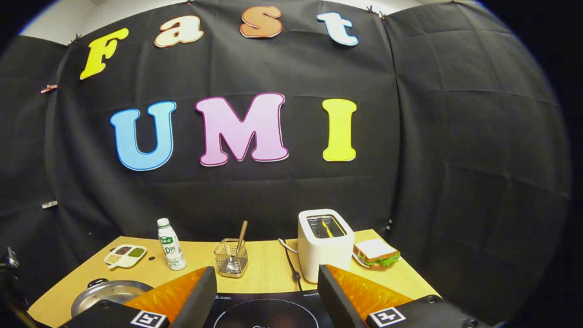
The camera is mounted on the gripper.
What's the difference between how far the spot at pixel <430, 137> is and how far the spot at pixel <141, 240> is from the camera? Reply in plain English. Roughly 129 millimetres farther from the camera.
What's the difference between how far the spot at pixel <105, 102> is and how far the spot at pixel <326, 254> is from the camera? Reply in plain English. Roughly 186 millimetres farther from the camera.
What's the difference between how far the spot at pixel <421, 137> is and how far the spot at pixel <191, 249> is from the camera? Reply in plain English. Roughly 189 millimetres farther from the camera.
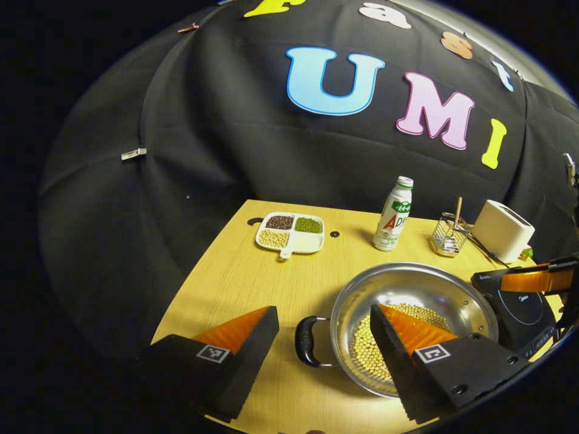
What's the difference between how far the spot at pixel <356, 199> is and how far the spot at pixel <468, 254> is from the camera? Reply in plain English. Roughly 288 millimetres farther from the camera.
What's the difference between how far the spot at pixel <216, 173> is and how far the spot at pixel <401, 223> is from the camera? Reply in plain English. Roughly 234 millimetres farther from the camera.
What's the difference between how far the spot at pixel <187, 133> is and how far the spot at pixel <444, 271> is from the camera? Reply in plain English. Roughly 301 millimetres farther from the camera.
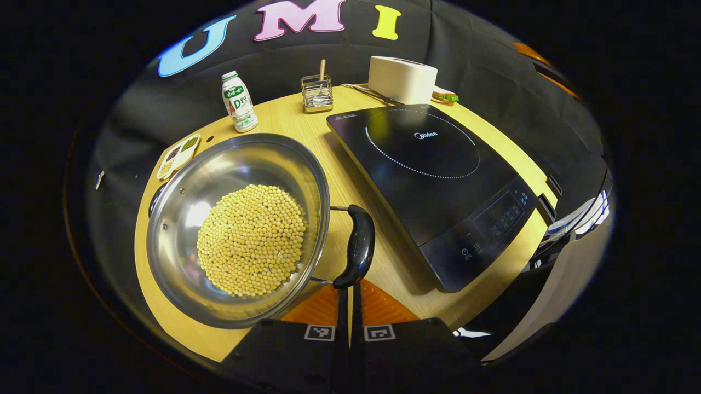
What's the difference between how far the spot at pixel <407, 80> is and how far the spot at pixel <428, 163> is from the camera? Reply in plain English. Roughly 117 millimetres farther from the camera.
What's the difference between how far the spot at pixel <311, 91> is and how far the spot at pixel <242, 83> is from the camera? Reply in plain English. Roughly 107 millimetres farther from the camera.
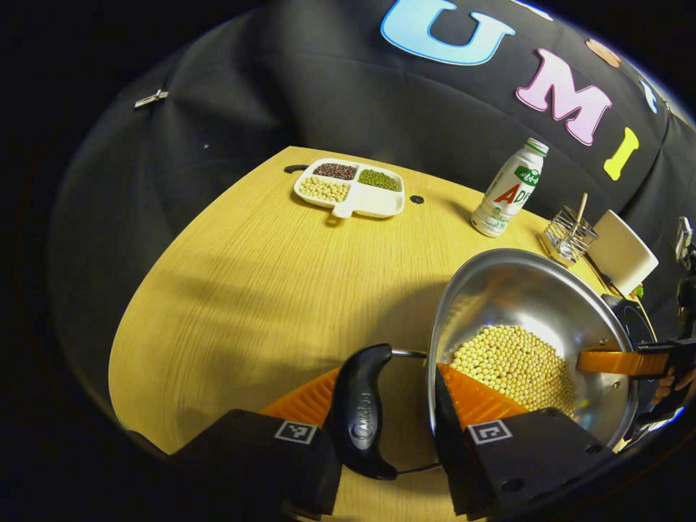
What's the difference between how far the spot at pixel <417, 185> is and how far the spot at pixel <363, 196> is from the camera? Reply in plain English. Roughly 116 millimetres farther from the camera.
